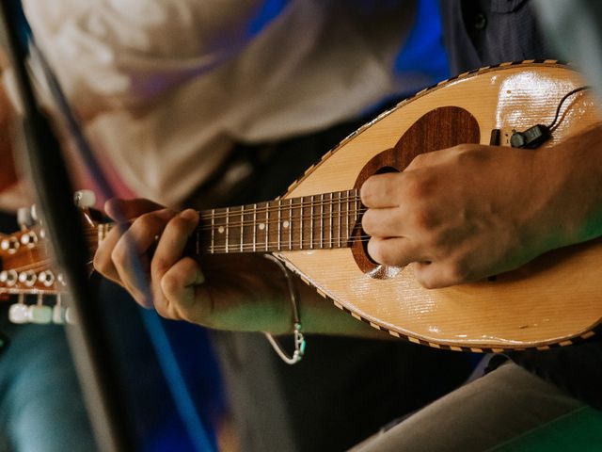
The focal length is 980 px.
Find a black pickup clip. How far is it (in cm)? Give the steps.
Location: (530, 137)
Endpoints: (510, 143), (551, 132)
Size in the image = √((551 - 510)² + (143 - 132)²) = 42 px
Real size ≈ 2.8 cm
Distance = focal length · real size / size in the image = 980 · 2.8 / 42 = 65.3 cm
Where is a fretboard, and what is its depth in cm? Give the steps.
Location: (276, 225)
Endpoints: (99, 240), (360, 216)
Size in the image = √((360 - 99)² + (240 - 216)²) = 262 px
Real size ≈ 20.2 cm
Distance = focal length · real size / size in the image = 980 · 20.2 / 262 = 75.6 cm
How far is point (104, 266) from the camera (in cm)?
77.9
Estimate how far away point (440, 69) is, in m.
0.96
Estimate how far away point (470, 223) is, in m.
0.63
